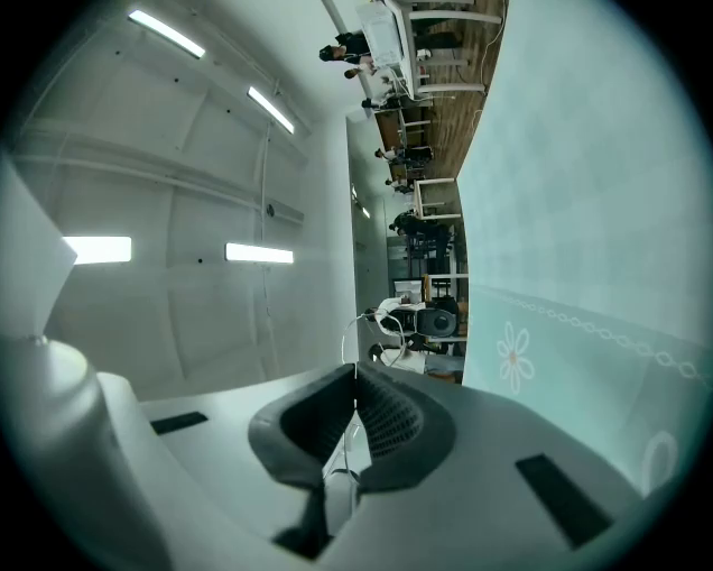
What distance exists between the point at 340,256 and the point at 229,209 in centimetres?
227.2

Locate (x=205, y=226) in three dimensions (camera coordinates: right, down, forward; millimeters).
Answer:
(-2162, -845, 1869)

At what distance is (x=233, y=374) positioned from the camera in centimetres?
230.3

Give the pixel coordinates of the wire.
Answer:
(403, 337)

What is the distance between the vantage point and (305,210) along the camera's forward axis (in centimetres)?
369.4

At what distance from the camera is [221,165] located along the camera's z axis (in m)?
1.85

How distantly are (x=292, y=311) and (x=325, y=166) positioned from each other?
3488 millimetres

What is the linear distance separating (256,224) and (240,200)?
56.4 centimetres

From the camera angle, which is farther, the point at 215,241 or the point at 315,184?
the point at 315,184

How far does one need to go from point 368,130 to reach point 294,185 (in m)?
2.65

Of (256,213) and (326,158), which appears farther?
(326,158)

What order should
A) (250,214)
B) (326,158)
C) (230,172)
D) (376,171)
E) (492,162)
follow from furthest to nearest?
(376,171) > (326,158) > (250,214) > (230,172) > (492,162)

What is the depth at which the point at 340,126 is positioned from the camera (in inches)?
128.31

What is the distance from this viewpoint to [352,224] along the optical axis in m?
3.49

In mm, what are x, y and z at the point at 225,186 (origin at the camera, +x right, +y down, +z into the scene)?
(-1992, -1500, 1972)

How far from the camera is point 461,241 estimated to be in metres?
2.38

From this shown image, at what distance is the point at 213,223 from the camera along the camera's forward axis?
6.498 feet

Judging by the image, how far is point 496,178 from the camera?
298mm
